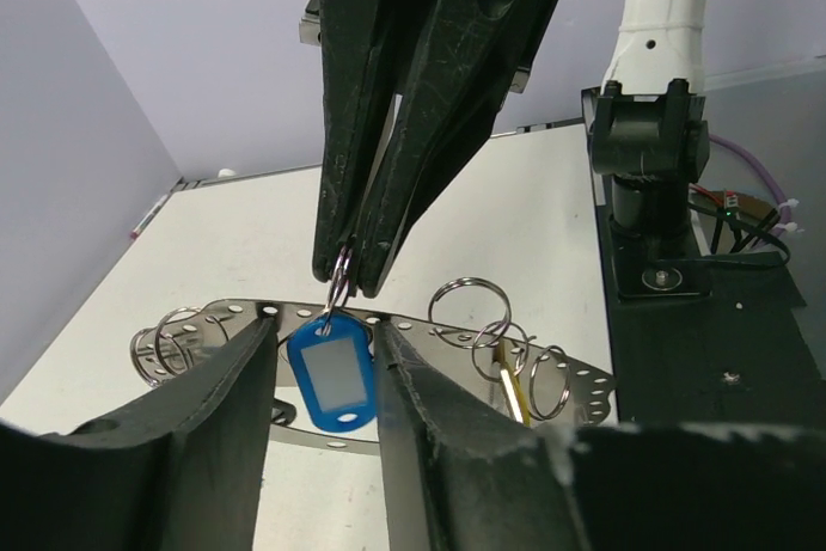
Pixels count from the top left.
Depth estimate for the blue tag, please. Use centimetres. 14.8 centimetres.
